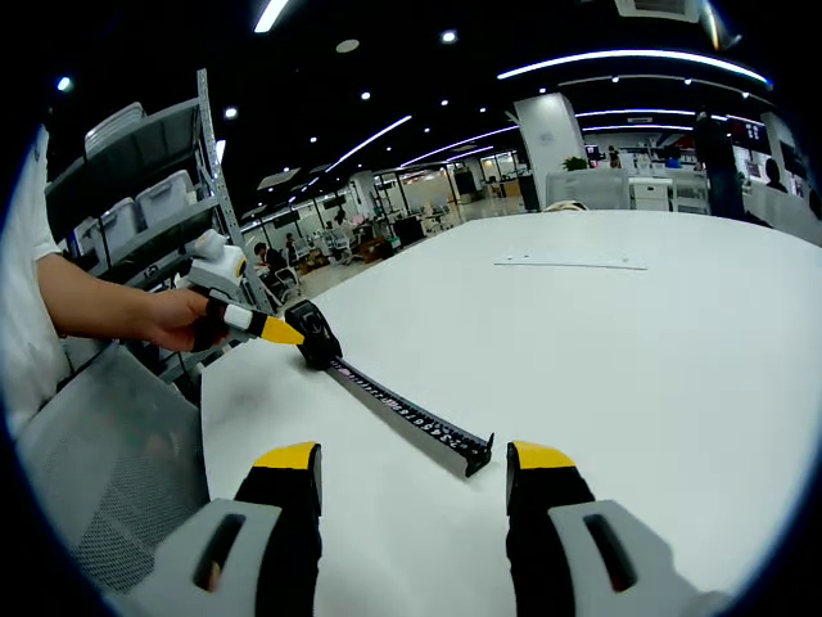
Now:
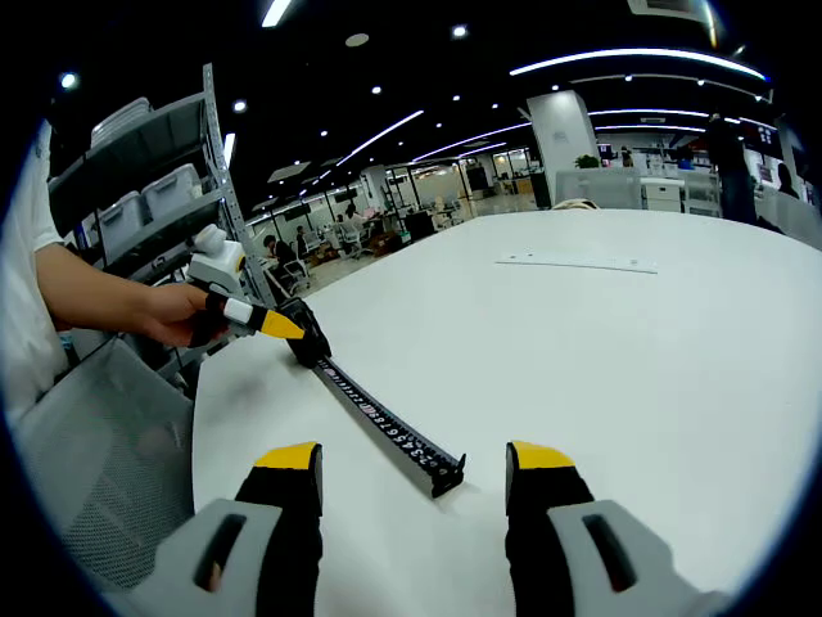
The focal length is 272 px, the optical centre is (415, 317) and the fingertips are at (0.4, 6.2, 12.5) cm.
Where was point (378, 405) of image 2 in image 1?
[399, 399]
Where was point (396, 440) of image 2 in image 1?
[423, 428]
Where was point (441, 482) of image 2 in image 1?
[473, 461]
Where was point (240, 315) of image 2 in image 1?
[240, 321]
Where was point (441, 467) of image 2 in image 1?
[471, 448]
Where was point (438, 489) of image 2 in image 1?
[471, 467]
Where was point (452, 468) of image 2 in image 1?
[482, 448]
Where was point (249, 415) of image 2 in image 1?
[259, 418]
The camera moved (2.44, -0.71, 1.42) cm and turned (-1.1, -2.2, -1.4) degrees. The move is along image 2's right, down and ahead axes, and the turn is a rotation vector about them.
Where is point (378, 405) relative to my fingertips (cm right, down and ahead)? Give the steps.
In image 1: (399, 399)
Lens distortion: small
With the camera's turn undone = (399, 399) rotated by (1.1, 2.2, 1.4) degrees = (408, 393)
Shift in x = 408 - 378 = 30 px
Pixels from centre = 408 - 415 = -7 px
Depth = (focal length * move right - pixels from centre * move ahead) / shift = (272 * 2.44 - (-7) * 1.42) / 30 = (663.68 - (-9.94)) / 30 = 673.62 / 30 = 22.5 cm
Right of the camera ≈ -3.2 cm
Down from the camera ≈ 7.7 cm
From the fingertips = (right, down, depth) - fingertips = (-3.2, 7.7, 22.5) - (0.4, 6.2, 12.5) = (-3.6, 1.5, 10.0) cm
If I closed now, would that point be between the fingertips? no
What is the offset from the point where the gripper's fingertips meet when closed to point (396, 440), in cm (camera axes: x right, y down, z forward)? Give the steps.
In image 1: (423, 428)
Lens distortion: small
With the camera's turn undone = (423, 428) rotated by (1.1, 2.2, 1.4) degrees = (431, 422)
Shift in x = 431 - 396 = 35 px
Pixels from centre = 431 - 415 = 16 px
Depth = (focal length * move right - pixels from centre * move ahead) / shift = (272 * 2.44 - 16 * 1.42) / 35 = (663.68 - 22.72) / 35 = 640.96 / 35 = 18.3 cm
Right of the camera ≈ -1.4 cm
Down from the camera ≈ 8.9 cm
From the fingertips = (right, down, depth) - fingertips = (-1.4, 8.9, 18.3) - (0.4, 6.2, 12.5) = (-1.8, 2.7, 5.8) cm
If I closed now, would that point be between the fingertips? no
